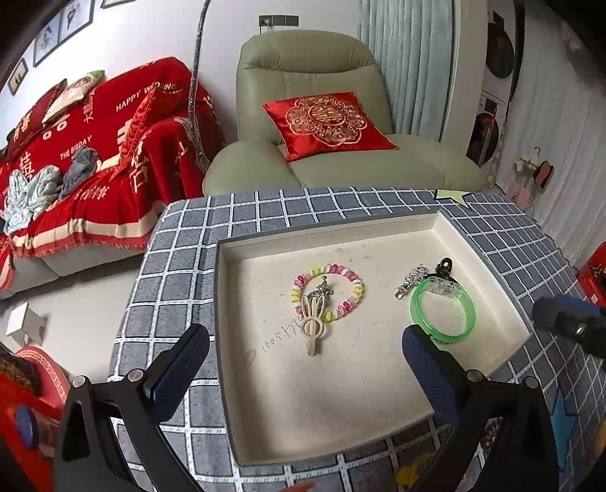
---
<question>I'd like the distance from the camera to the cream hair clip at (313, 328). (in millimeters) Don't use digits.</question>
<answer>one hundred ninety-three millimetres</answer>
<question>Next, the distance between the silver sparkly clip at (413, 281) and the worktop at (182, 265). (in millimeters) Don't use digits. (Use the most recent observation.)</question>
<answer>two hundred sixty-two millimetres</answer>
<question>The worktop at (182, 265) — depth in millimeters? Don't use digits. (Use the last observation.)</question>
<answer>two hundred fifty-one millimetres</answer>
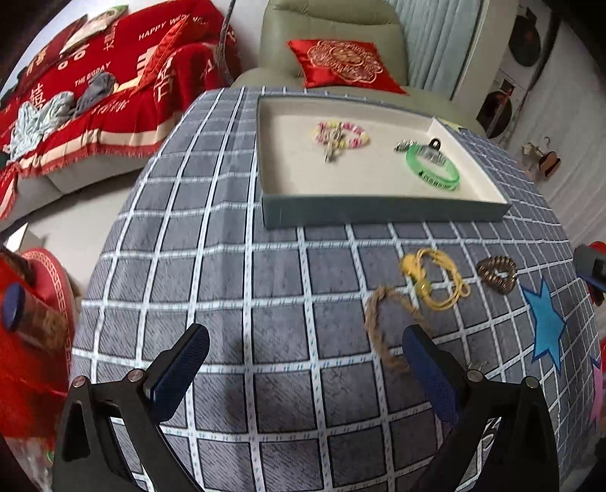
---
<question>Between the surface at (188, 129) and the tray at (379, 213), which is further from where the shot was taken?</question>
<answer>the surface at (188, 129)</answer>
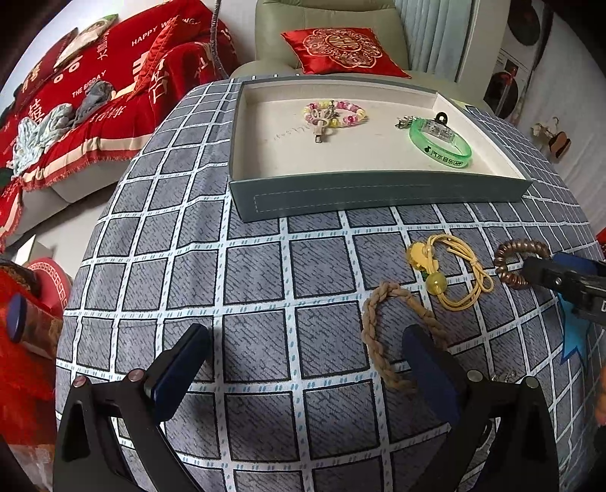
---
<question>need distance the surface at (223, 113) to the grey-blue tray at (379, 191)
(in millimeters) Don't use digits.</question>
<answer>two hundred twenty-six millimetres</answer>
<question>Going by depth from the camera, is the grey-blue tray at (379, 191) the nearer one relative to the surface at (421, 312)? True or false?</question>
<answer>false</answer>
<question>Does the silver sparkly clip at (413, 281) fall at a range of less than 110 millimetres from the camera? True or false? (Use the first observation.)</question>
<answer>false</answer>
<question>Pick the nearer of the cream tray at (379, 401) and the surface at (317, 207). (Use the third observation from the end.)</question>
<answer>the cream tray at (379, 401)</answer>
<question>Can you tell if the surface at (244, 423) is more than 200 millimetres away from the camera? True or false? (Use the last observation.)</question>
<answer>false</answer>
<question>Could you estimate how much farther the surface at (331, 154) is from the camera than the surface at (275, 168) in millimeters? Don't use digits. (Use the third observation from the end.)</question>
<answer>one hundred twenty-two millimetres</answer>
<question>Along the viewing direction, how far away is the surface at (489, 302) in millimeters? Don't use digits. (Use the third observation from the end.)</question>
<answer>two hundred ten millimetres</answer>
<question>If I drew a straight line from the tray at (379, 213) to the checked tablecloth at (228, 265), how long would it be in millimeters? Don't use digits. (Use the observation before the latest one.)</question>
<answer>one hundred twenty-two millimetres</answer>
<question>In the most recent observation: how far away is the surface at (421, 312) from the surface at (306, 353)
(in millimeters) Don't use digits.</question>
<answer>sixty-six millimetres</answer>
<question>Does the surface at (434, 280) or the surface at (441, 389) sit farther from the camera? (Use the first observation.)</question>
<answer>the surface at (434, 280)</answer>
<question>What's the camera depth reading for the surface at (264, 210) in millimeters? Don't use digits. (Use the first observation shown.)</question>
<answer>three hundred thirty-four millimetres</answer>
